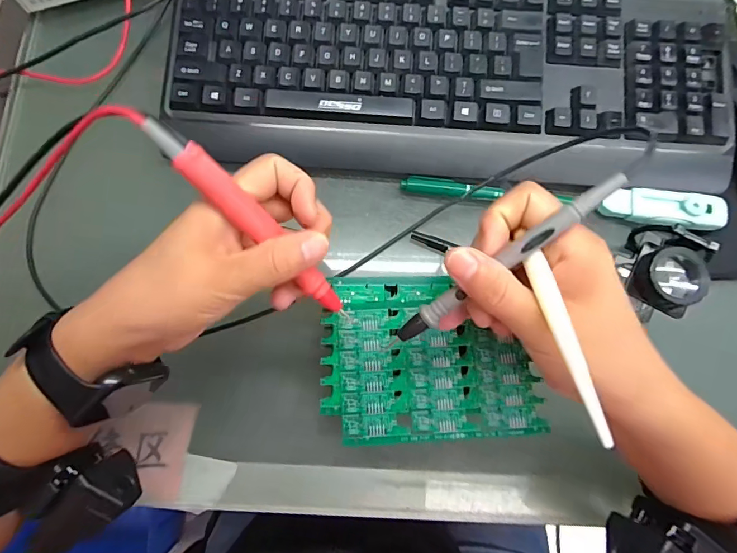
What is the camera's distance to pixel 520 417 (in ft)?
0.902

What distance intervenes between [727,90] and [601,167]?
11.4 cm

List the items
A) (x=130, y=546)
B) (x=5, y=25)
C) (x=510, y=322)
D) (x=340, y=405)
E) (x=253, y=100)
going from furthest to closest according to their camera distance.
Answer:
(x=130, y=546) > (x=5, y=25) > (x=253, y=100) > (x=340, y=405) > (x=510, y=322)

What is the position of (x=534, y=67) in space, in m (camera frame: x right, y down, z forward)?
(0.127, -0.160, 0.330)

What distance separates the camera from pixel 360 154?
0.388m

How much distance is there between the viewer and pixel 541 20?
0.332 m

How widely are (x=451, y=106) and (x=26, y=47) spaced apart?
37.1 centimetres

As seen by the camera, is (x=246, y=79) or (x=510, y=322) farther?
(x=246, y=79)

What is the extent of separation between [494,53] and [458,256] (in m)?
0.209

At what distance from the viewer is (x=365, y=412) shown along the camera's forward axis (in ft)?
0.888

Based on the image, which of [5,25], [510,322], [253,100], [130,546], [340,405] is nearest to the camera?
[510,322]

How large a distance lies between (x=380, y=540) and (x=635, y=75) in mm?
453

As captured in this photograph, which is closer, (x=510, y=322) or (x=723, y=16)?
(x=510, y=322)

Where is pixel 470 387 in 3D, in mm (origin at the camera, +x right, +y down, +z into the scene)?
(64, 70, 279)

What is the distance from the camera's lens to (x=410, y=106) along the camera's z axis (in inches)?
12.74

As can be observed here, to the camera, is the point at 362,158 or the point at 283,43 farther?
the point at 362,158

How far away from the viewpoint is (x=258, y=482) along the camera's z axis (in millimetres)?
298

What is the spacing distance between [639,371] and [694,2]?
329mm

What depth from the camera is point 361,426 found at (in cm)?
26.9

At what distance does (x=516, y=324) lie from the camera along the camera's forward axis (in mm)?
202

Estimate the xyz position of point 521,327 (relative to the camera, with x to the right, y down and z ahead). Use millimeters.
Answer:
(70, 23, 202)

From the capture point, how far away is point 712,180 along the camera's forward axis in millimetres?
343

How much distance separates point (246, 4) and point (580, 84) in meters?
0.266
